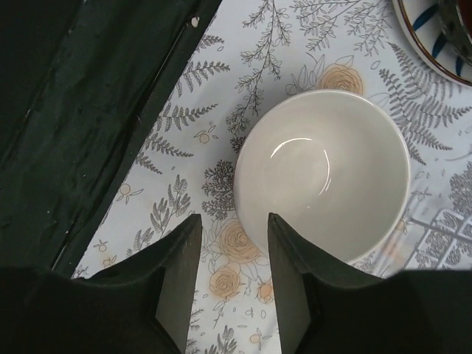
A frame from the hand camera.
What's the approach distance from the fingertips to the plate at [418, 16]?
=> 0.156 m
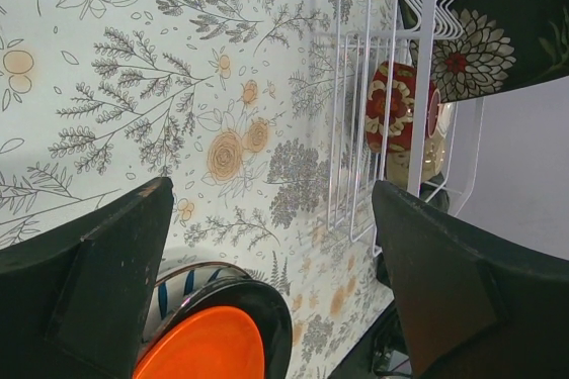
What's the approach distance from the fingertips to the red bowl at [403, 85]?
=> 0.250 m
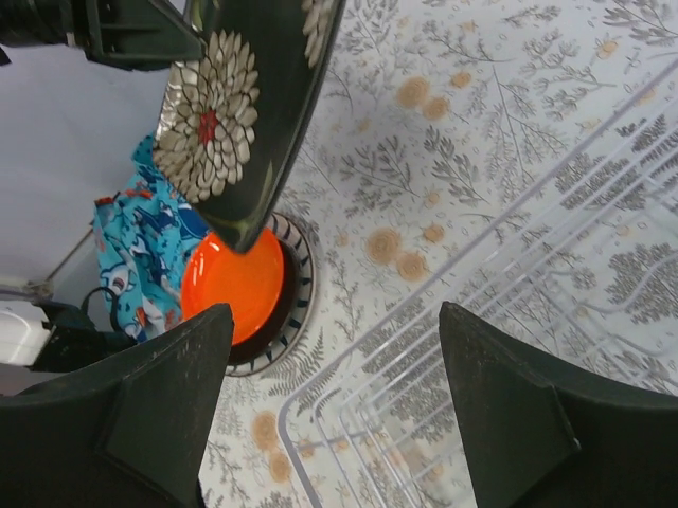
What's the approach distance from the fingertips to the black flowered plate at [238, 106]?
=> 0.186 m
